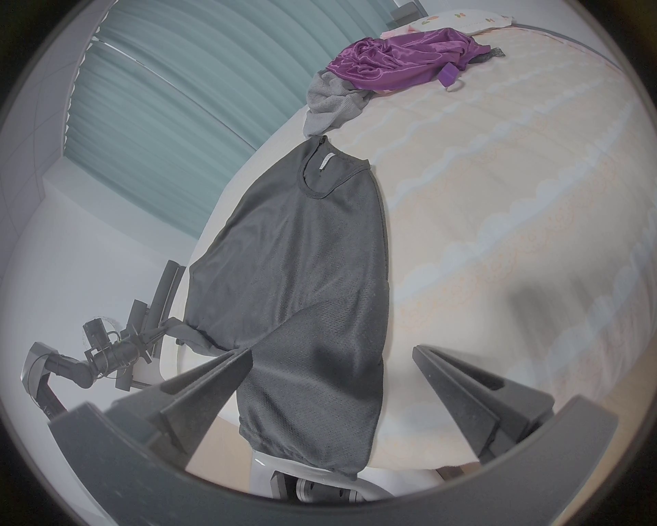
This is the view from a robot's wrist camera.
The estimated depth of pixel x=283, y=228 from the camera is 23.1 centimeters.
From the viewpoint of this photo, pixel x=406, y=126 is 17.6 centimeters away.
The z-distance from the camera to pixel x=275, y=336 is 13.7 centimeters.
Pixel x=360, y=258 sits 13.5 centimeters from the camera.
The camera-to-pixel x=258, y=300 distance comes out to 19.6 centimeters.
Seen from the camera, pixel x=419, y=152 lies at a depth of 14.7 centimeters.
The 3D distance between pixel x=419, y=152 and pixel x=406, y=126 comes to 6.8 centimeters.
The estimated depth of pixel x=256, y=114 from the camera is 115.6 centimeters.
